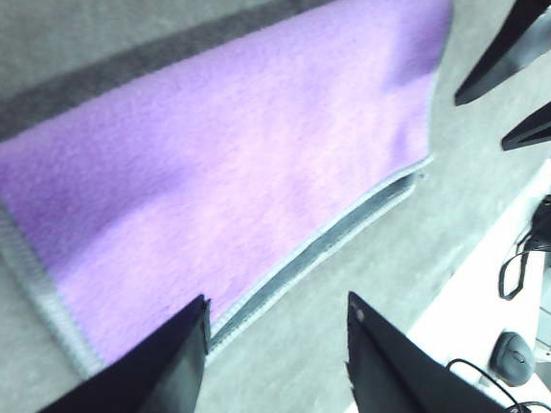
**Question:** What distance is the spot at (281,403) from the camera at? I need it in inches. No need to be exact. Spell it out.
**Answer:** ten inches

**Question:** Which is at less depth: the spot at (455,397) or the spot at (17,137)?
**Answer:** the spot at (455,397)

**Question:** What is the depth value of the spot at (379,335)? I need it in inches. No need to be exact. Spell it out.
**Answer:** four inches

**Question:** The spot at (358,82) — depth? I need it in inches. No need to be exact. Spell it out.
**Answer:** eight inches

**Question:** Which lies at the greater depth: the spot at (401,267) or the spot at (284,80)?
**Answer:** the spot at (401,267)

